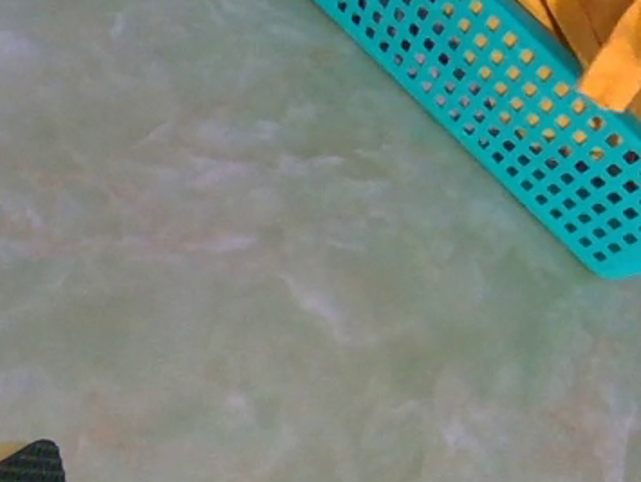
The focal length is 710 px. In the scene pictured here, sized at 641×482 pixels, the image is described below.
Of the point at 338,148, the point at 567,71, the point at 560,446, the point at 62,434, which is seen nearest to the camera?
the point at 62,434

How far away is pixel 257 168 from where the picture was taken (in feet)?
1.093

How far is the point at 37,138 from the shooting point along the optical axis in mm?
303

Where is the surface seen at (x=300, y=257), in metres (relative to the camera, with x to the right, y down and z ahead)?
(-0.008, 0.007, 0.319)

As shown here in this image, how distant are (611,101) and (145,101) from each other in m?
0.203

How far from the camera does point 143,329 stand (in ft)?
0.922

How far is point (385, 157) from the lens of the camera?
0.363 m

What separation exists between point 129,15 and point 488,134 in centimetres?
18.6

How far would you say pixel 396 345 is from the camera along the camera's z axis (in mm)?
315

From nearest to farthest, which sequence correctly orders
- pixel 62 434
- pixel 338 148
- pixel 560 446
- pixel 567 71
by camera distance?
pixel 62 434
pixel 567 71
pixel 560 446
pixel 338 148

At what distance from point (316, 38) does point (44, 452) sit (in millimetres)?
324

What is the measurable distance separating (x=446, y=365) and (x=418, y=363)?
0.048 ft

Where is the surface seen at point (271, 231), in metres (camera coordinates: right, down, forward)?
(-0.021, -0.004, 0.320)

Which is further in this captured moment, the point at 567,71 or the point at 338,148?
the point at 338,148

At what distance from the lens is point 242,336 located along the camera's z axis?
29.3 centimetres

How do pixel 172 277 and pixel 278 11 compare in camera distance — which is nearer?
pixel 172 277

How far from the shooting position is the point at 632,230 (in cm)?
32.2

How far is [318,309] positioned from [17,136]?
5.62 inches

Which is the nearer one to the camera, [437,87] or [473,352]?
[473,352]

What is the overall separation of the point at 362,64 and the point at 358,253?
0.119 m

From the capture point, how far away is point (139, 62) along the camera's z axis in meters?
0.338

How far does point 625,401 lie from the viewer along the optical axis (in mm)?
344

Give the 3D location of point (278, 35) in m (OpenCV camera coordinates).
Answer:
(-0.022, -0.110, 0.378)
